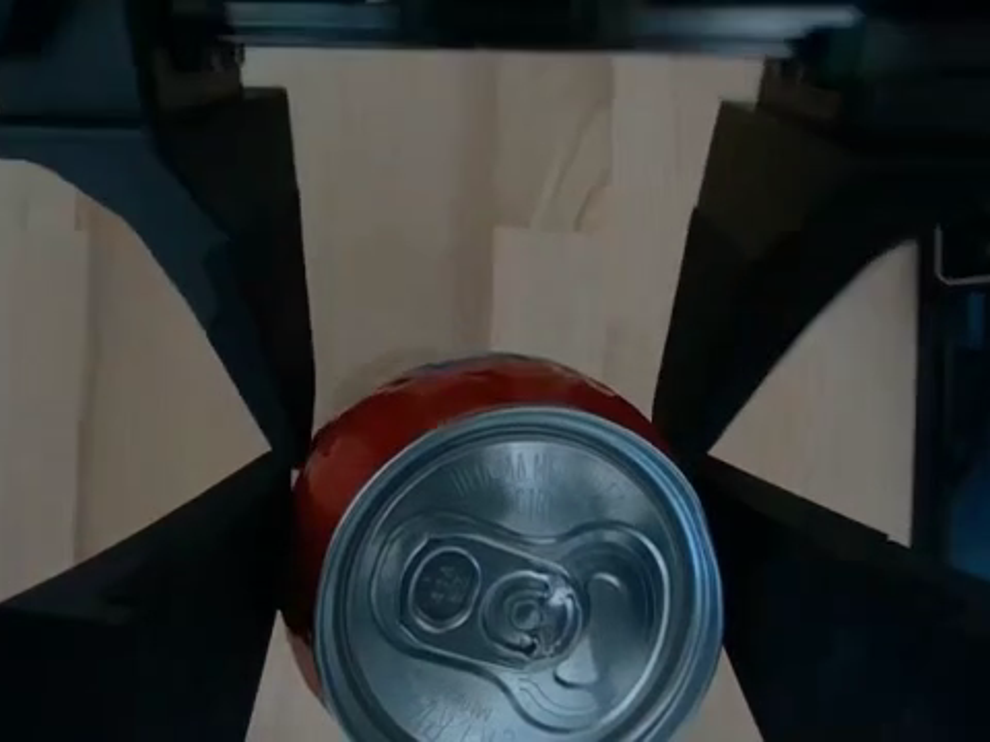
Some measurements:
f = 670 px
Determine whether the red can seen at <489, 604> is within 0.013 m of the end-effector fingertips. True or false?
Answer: false
